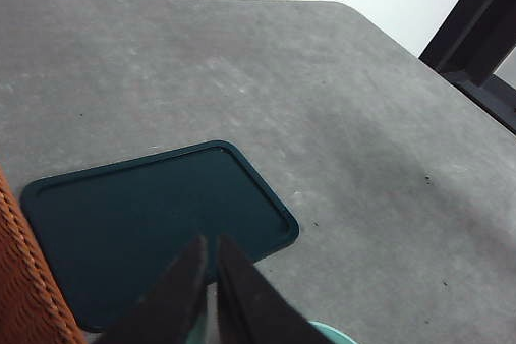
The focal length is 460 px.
Prompt: What's the approach distance from the fingertips to the tray at (149,224)?
A) 12.0 in B) 6.3 in
Response: A) 12.0 in

Prompt: To center the gripper on the tray at (149,224), go left or right?
A) right B) left
Response: B) left

